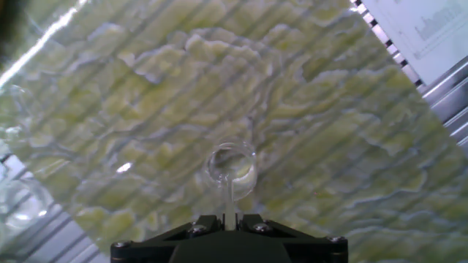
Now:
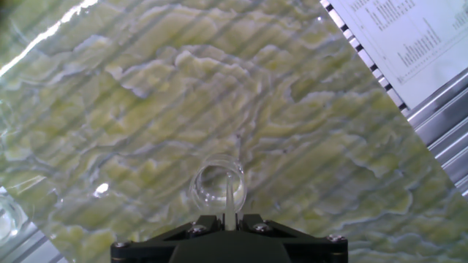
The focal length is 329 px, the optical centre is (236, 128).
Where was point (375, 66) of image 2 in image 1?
[390, 42]
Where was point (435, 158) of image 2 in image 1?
[451, 135]
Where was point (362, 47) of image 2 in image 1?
[376, 22]
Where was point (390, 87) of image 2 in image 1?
[406, 63]
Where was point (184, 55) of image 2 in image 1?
[194, 39]
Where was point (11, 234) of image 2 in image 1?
[39, 215]
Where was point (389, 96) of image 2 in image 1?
[404, 73]
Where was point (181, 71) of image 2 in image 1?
[192, 56]
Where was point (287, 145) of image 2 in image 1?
[298, 125]
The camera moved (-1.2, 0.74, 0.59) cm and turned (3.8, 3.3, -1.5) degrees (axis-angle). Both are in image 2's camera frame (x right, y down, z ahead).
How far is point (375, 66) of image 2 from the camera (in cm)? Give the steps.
In image 1: (390, 42)
Lens distortion: small
Without the rotation = (390, 42) rotated by (-3.8, -3.3, 1.5) degrees = (367, 70)
Shift in x = 367 - 375 = -8 px, too small to triangulate
Depth by eye: about 53.0 cm
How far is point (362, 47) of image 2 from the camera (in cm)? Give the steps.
In image 1: (376, 22)
Lens distortion: small
Without the rotation = (376, 22) rotated by (-3.8, -3.3, 1.5) degrees = (354, 51)
Shift in x = 354 - 362 = -8 px, too small to triangulate
Depth by eye: about 52.8 cm
